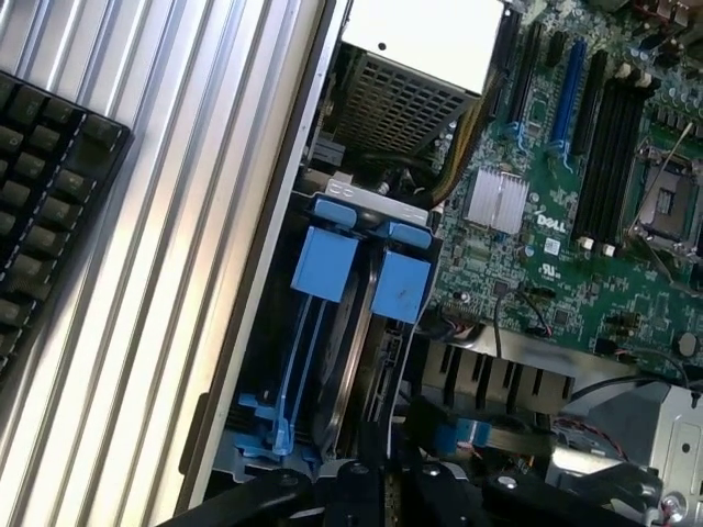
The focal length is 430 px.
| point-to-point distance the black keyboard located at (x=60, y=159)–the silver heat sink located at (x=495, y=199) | 29.5 cm |
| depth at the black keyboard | 26.6 cm |
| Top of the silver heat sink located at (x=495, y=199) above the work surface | 4.1 cm |
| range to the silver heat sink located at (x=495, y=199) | 32.4 cm |
